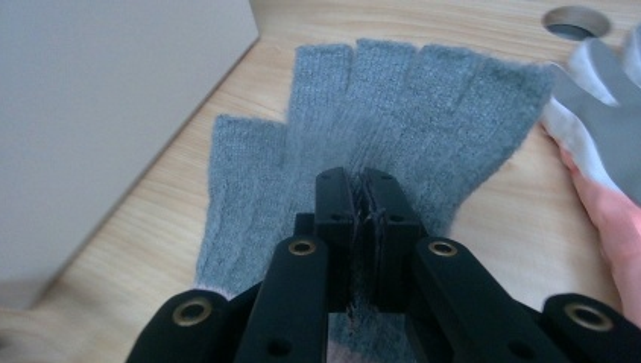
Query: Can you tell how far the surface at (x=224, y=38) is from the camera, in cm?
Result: 27.6
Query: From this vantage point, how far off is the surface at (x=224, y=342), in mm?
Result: 55
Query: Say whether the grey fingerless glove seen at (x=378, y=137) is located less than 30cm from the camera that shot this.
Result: yes
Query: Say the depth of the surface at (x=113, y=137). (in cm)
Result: 21.3
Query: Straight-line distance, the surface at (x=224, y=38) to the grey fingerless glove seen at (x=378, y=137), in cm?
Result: 20.6
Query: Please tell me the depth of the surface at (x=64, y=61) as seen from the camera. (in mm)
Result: 174
